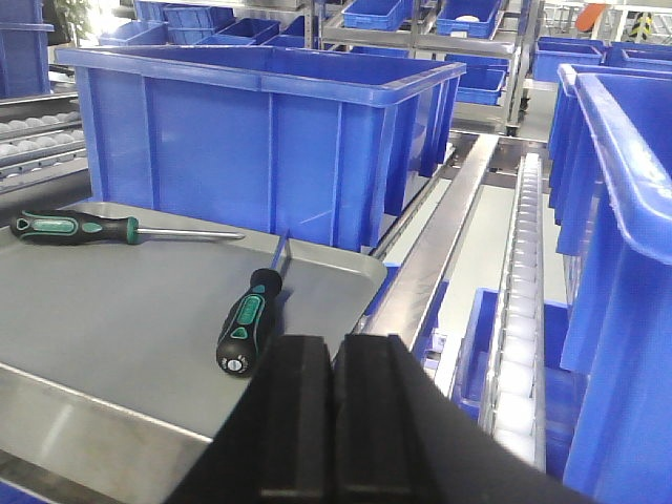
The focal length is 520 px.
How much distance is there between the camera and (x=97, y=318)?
374 mm

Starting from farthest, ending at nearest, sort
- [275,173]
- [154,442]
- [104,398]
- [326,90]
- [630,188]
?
[275,173] > [326,90] > [104,398] > [154,442] > [630,188]

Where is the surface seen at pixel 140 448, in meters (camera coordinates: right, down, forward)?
(-0.101, 0.108, 0.268)

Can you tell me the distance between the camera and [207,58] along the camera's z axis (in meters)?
0.748

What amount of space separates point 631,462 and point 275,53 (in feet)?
2.725

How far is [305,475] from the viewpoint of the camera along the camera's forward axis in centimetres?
6.8

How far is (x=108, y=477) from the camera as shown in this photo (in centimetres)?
28.3

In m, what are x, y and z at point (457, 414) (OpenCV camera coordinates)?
(0.019, 0.029, 0.084)

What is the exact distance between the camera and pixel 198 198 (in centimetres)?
52.6

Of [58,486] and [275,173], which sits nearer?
[58,486]

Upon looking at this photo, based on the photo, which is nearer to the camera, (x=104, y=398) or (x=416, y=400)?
(x=416, y=400)

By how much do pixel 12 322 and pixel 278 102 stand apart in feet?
0.868

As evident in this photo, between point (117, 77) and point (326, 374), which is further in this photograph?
point (117, 77)

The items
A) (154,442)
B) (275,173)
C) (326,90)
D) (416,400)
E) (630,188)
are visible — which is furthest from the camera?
(275,173)

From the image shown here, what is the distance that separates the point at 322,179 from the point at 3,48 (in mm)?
971

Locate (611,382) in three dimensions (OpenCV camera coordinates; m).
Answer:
(0.119, 0.064, 0.230)

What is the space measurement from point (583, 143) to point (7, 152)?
0.811m

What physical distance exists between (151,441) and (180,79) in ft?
1.048

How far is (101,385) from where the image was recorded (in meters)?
0.309

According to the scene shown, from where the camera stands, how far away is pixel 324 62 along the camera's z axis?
886 millimetres

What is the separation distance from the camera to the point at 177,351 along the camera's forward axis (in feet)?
1.134

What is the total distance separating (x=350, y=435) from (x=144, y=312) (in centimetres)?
34.3

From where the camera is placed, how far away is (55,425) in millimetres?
286
